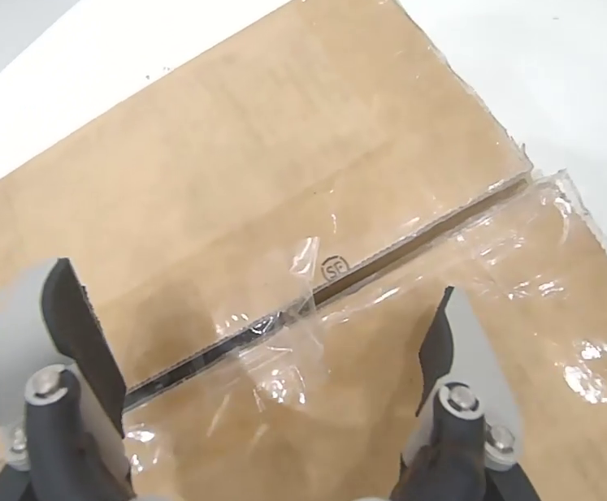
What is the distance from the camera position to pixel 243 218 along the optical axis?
0.15m

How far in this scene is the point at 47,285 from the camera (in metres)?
0.09

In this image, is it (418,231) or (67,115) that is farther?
(67,115)

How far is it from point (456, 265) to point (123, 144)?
14.7 centimetres

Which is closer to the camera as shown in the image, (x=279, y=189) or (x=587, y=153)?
(x=279, y=189)

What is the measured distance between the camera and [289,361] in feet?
0.45

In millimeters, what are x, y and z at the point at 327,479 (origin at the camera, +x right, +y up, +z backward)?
(8, -77, -125)

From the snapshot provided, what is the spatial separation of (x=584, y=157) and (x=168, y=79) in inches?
12.26

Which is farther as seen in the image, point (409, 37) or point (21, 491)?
point (409, 37)

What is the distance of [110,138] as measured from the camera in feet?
0.56

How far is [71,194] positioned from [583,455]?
216 millimetres

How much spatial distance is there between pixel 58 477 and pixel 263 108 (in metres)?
0.15

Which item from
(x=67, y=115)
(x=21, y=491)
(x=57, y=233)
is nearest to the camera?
(x=21, y=491)

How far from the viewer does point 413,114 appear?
0.16 metres

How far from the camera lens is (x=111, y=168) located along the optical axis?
166 mm

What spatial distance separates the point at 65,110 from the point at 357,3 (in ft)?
1.12

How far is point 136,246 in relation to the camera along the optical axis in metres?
0.15

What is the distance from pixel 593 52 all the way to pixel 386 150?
0.30 meters

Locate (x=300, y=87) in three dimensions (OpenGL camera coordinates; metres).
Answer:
(-0.002, 0.069, -0.168)

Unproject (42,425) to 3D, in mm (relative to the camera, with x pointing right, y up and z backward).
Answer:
(-50, -34, -67)

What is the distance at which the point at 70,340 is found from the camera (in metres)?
0.09

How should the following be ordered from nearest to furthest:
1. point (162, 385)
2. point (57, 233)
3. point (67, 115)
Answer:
point (162, 385), point (57, 233), point (67, 115)

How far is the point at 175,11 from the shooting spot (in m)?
0.40
